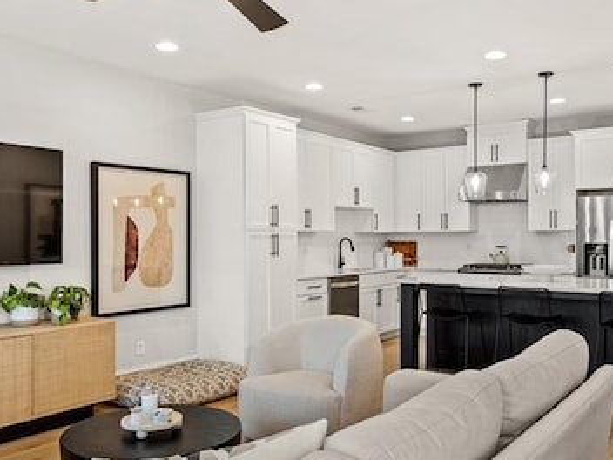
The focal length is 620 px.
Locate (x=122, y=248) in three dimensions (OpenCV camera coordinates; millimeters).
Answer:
(-1495, 153, 5115)

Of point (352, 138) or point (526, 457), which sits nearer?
point (526, 457)

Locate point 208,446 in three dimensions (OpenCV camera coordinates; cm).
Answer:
(-40, 89, 253)

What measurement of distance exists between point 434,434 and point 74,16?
140 inches

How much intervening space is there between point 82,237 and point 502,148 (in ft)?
15.8

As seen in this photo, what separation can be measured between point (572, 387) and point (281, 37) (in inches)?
120

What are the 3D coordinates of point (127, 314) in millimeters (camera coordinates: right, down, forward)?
(-1472, 703, 5166)

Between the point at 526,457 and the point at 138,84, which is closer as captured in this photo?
the point at 526,457

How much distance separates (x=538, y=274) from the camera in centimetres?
659

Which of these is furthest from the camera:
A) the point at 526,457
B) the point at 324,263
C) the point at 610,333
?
the point at 324,263

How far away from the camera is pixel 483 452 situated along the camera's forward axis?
5.45 feet

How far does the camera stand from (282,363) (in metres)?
3.91

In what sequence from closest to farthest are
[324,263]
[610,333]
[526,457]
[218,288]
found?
[526,457] → [610,333] → [218,288] → [324,263]

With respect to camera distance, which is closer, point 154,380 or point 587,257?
point 154,380

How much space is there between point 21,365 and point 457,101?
4.62 metres

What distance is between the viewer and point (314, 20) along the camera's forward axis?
13.1ft

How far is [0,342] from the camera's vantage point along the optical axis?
12.7 ft

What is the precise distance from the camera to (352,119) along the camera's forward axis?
290 inches

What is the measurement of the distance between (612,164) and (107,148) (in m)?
5.01

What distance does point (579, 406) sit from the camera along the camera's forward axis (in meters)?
2.07

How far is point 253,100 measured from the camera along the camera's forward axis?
20.8 ft

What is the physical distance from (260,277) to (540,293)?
2.38 meters

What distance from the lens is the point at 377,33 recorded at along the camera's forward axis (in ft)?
14.0
